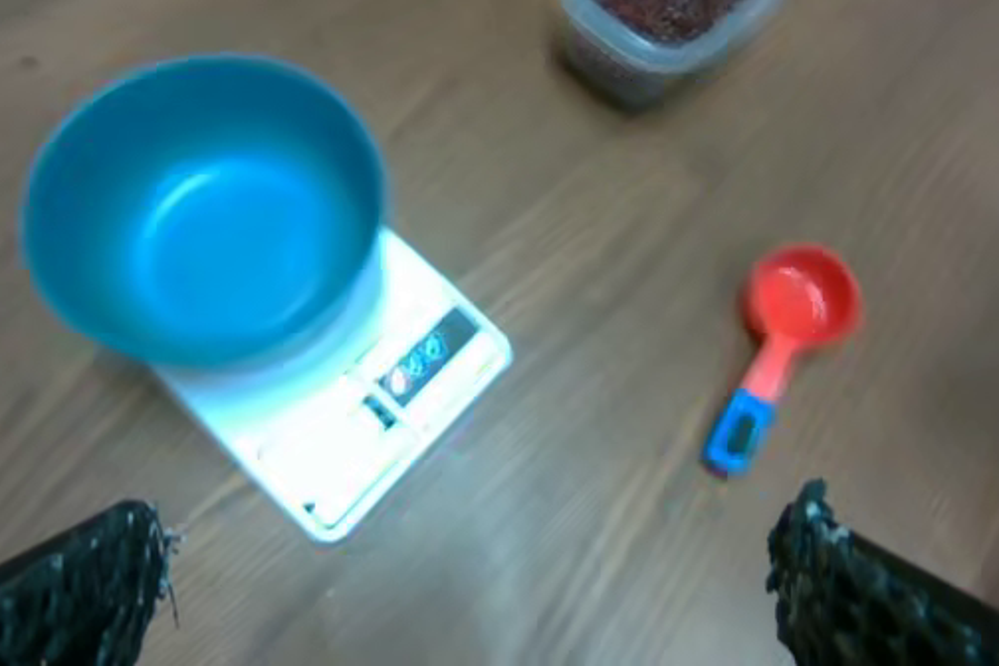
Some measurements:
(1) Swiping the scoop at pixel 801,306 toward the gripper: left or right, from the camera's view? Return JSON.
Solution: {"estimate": "left"}
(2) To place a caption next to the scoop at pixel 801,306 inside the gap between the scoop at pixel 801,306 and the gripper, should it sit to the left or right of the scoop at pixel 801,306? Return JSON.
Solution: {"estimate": "left"}
